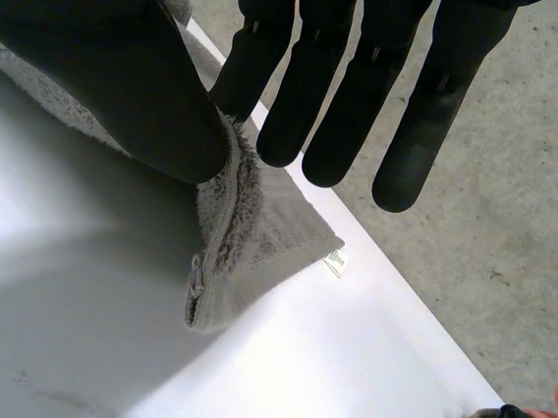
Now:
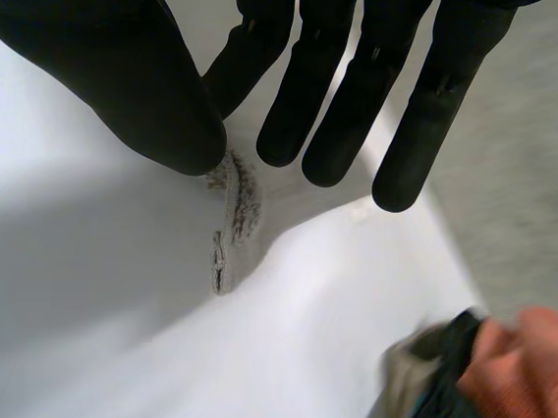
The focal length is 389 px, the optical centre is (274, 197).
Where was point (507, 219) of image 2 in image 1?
[479, 273]
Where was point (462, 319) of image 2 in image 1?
out of view
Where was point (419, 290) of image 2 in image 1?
[428, 382]
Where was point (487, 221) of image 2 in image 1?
[460, 279]
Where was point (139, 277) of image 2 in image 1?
out of view
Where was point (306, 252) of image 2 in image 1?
[313, 390]
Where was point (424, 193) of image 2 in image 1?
[390, 263]
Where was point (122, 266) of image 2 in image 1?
out of view
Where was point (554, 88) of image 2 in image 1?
[487, 139]
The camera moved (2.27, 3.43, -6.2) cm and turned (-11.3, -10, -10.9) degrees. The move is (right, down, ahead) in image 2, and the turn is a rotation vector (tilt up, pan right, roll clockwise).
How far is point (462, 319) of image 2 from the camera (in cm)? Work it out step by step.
Match in image 1: out of view, so can't triangulate
Depth by eye: about 34.4 cm
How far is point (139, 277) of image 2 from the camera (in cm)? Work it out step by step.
Match in image 1: out of view, so can't triangulate
Depth by eye: about 21.5 cm
